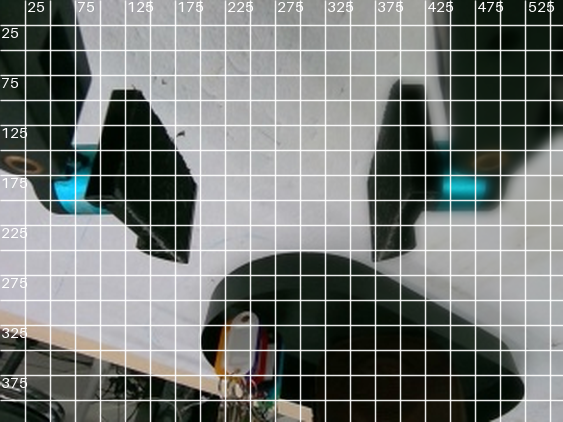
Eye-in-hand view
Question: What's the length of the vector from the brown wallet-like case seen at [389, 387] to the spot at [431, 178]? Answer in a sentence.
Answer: I'd say 9.9 in.

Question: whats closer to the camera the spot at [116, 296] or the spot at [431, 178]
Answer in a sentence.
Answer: That's the spot at [431, 178].

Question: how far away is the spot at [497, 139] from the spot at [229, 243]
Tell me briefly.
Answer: About 8.1 in, straight-line.

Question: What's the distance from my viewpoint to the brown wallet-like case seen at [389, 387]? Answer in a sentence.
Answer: Its depth is about 11.0 in.

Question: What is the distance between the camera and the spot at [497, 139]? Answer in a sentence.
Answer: The camera is 2.5 in from the spot at [497, 139].

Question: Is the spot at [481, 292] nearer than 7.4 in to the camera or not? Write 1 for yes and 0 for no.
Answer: 0

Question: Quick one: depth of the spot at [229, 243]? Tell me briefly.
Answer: 10.0 in from the camera.

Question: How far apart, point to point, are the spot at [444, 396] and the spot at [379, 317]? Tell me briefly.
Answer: Roughly 2.8 in.

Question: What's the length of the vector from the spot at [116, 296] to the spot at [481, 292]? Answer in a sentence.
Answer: I get 10.8 in.

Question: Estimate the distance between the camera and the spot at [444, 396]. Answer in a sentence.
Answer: It's 10.4 in away.

